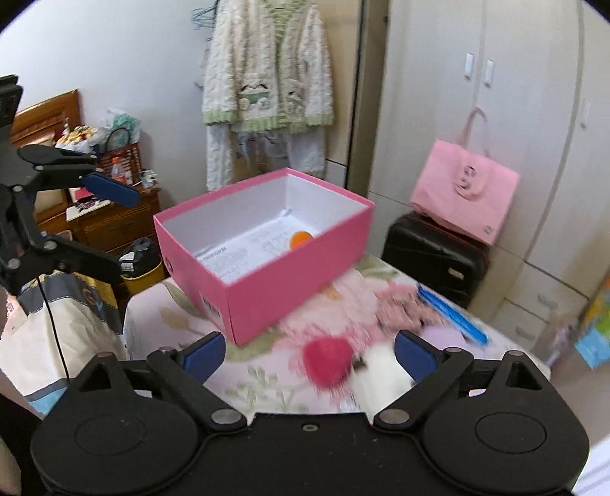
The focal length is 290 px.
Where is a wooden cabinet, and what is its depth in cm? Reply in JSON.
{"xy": [111, 221], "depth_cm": 100.8}
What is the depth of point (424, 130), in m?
0.86
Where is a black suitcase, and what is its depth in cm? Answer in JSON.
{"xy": [431, 254], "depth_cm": 84.2}
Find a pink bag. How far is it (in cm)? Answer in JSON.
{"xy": [463, 191], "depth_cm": 77.5}
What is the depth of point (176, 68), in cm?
109.9
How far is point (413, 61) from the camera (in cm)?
74.8
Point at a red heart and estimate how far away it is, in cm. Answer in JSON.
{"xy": [328, 361], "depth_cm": 29.9}
